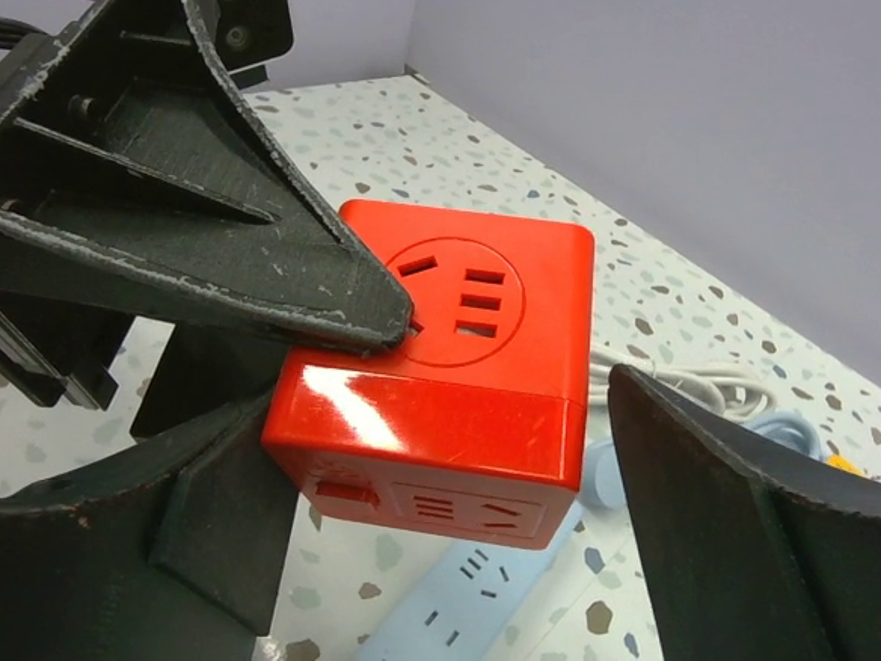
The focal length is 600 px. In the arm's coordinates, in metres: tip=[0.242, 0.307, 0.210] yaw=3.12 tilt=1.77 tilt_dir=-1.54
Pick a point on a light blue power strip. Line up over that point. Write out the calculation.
Light blue power strip: at (451, 616)
Where the gripper would land: (460, 379)
Gap right in the picture ≈ 0.036 m
Gap up in the picture ≈ 0.020 m, ignoring height (the point only appears below the landing spot because of the viewpoint)
Picture right, in the arm's axes = (cos(yaw), sin(yaw)) = (cos(3.12), sin(3.12)) = (-1.000, 0.022)
Picture up, in the arm's axes = (-sin(yaw), cos(yaw)) = (-0.022, -1.000)
Move = gap right * picture right + gap up * picture up = 0.036 * (-1.000, 0.022) + 0.020 * (-0.022, -1.000) = (-0.036, -0.019) m
Target = tip + move = (0.242, 0.307) + (-0.036, -0.019) = (0.206, 0.288) m
Length of the move = sqrt((-0.036)^2 + (-0.019)^2) = 0.041 m
Lined up already (within 0.02 m)? 0.041 >= 0.02, so no
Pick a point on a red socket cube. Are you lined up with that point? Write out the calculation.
Red socket cube: at (451, 433)
Where the gripper would land: (460, 379)
Gap right in the picture ≈ -0.006 m
Gap up in the picture ≈ -0.038 m
Picture right, in the arm's axes = (cos(yaw), sin(yaw)) = (cos(3.12), sin(3.12)) = (-1.000, 0.022)
Picture up, in the arm's axes = (-sin(yaw), cos(yaw)) = (-0.022, -1.000)
Move = gap right * picture right + gap up * picture up = -0.006 * (-1.000, 0.022) + (-0.038) * (-0.022, -1.000) = (0.007, 0.038) m
Target = tip + move = (0.242, 0.307) + (0.007, 0.038) = (0.249, 0.345) m
Length of the move = sqrt(0.007^2 + 0.038^2) = 0.039 m
Lined up (within 0.02 m)? 0.039 >= 0.02, so no
